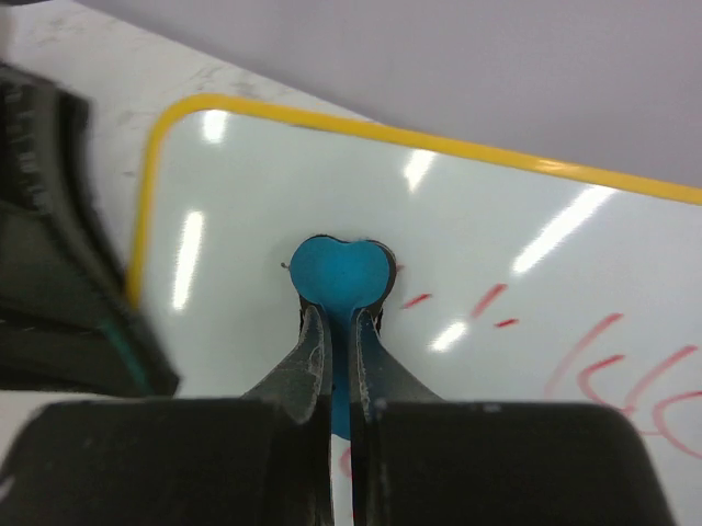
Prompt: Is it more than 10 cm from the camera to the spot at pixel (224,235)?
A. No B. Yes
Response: B

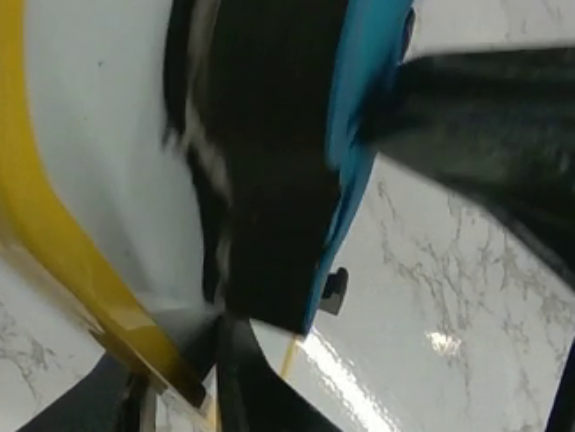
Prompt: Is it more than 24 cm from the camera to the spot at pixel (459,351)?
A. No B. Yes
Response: B

